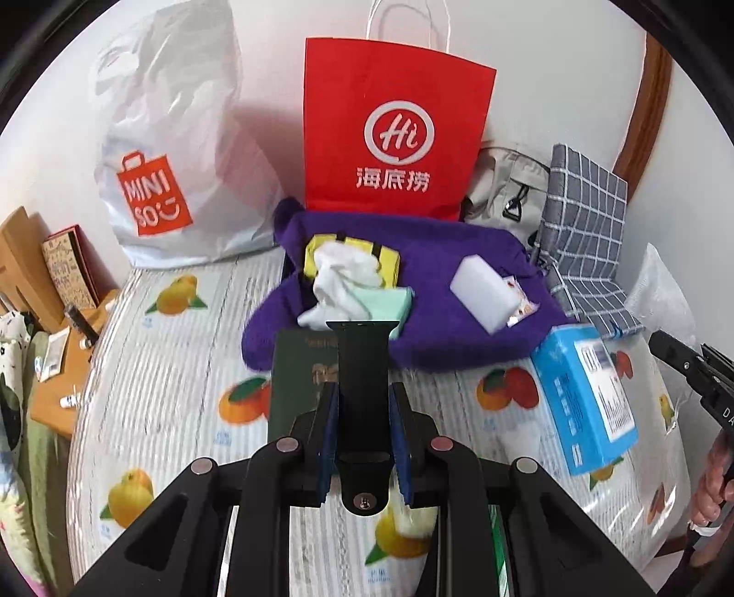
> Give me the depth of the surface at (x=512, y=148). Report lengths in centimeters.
About 31.3 cm.
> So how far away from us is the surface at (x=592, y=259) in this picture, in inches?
About 14.9 in.
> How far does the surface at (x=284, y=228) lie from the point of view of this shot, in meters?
About 0.340 m.
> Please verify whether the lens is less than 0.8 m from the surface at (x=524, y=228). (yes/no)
Yes.
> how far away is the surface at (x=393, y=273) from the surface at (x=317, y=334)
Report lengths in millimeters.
About 138 mm.
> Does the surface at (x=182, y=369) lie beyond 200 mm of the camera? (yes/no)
Yes.
